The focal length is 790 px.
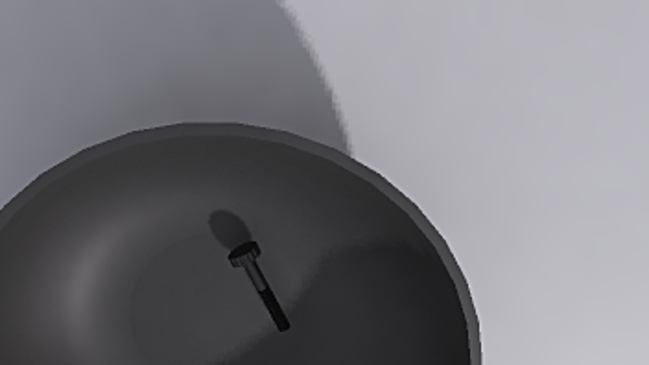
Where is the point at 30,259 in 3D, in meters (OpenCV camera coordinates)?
(-0.081, 0.021, 0.211)

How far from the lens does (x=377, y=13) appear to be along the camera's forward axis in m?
0.22

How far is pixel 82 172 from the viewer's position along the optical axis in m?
0.20

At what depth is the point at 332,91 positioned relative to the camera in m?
0.23

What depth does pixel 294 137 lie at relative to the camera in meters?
0.19

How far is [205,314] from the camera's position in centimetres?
24.0

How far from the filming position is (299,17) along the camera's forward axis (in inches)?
8.64

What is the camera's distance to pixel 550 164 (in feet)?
0.79

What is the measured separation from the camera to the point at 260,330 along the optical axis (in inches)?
9.57

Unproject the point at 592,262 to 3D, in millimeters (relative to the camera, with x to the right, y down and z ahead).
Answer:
(82, 25, 250)

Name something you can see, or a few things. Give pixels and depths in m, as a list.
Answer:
- bolt (247, 260): 0.225 m
- bowl (187, 356): 0.243 m
